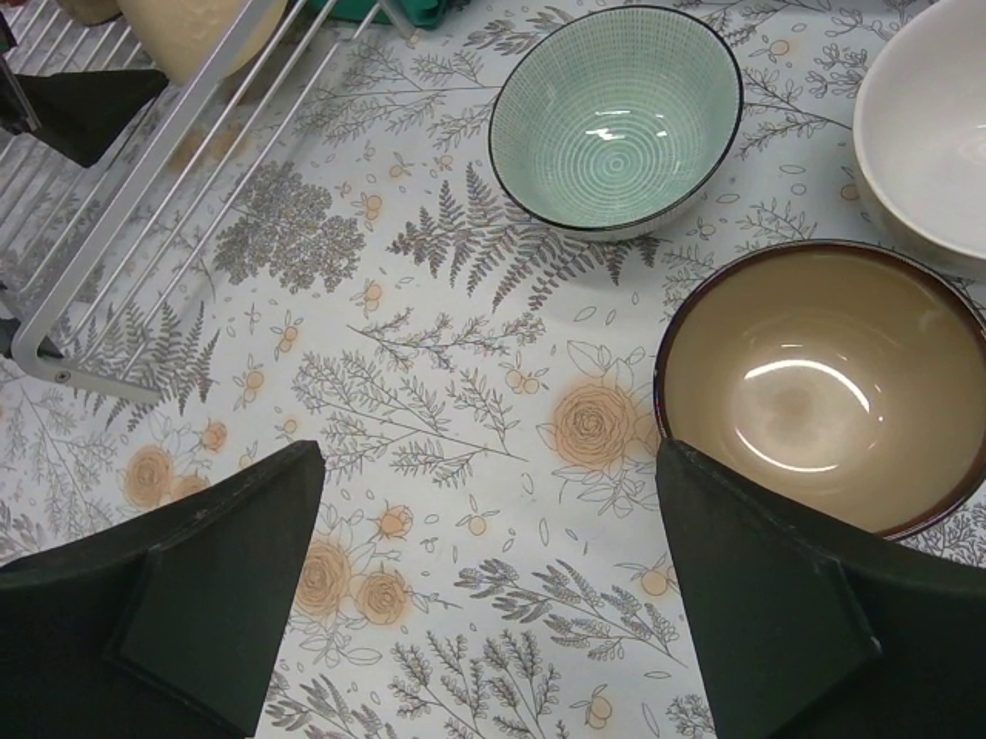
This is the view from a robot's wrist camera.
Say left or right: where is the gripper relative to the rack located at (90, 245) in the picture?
right
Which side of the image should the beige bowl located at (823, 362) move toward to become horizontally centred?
left
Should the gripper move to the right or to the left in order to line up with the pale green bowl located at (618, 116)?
right
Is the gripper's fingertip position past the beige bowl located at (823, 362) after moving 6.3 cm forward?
no
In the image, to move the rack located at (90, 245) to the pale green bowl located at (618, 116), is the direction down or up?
up
